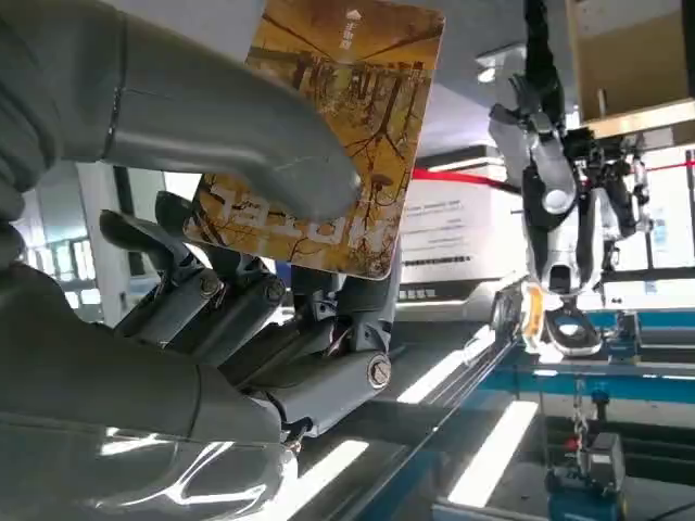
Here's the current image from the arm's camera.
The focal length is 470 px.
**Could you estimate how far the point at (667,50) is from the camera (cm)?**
218.7 centimetres

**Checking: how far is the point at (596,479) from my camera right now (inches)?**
74.8 inches

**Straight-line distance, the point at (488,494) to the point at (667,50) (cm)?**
236.0 centimetres

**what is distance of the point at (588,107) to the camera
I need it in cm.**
222.7 centimetres

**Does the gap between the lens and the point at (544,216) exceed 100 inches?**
no

